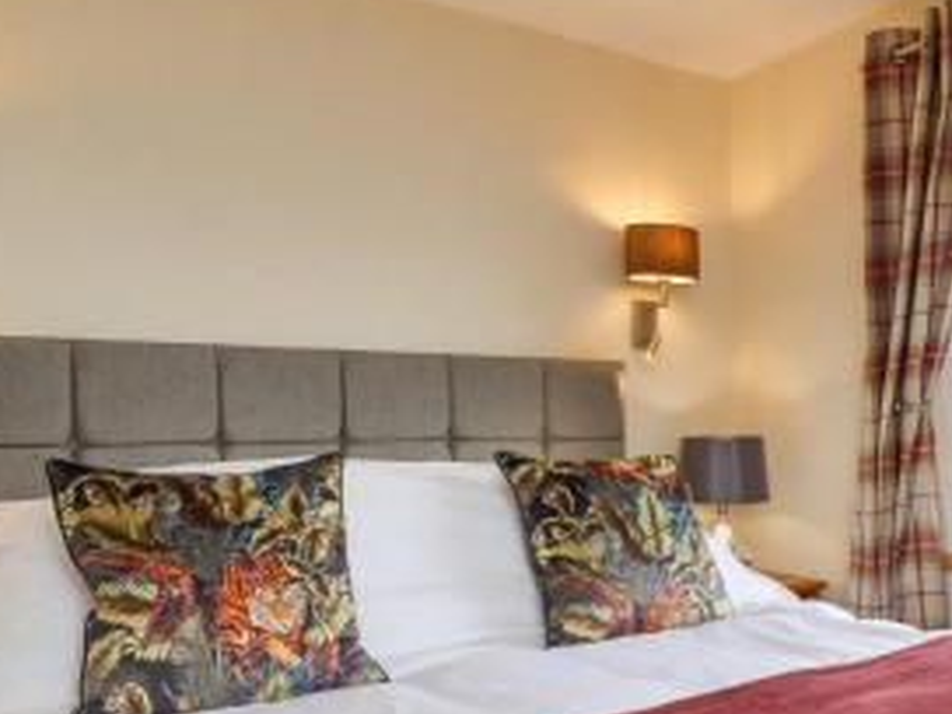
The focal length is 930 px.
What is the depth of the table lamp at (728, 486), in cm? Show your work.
Endpoints: (730, 435), (731, 544)
Actual span ≈ 34.3 cm
Span in the image = sqrt((731 - 730)^2 + (544 - 435)^2) = 109 px
Distance from the camera = focal length * actual span / span in the image = 930 * 34.3 / 109 = 292.7 cm
